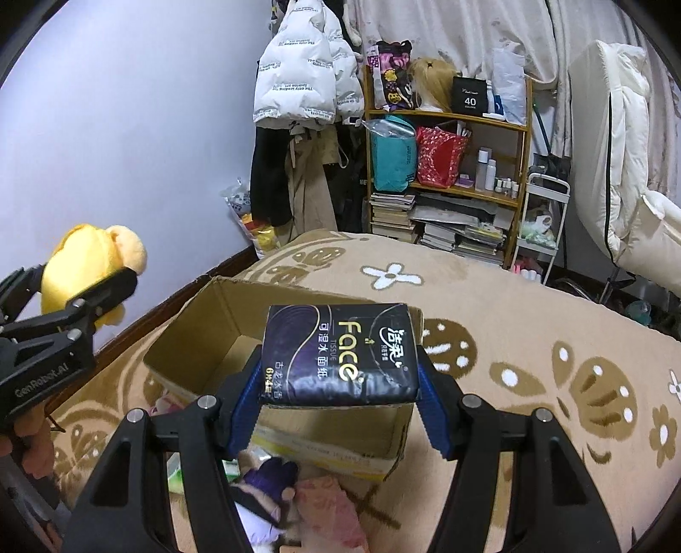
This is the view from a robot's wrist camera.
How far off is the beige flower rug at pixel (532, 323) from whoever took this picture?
13.6 inches

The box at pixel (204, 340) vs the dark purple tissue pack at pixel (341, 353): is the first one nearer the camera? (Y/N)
N

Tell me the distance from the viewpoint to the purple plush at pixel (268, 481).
7.1 inches

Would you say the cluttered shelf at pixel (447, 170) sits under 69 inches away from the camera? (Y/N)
Y

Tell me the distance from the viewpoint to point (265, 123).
30.1 inches

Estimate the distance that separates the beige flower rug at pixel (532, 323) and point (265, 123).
37.1 inches

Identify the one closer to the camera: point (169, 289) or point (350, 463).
point (350, 463)

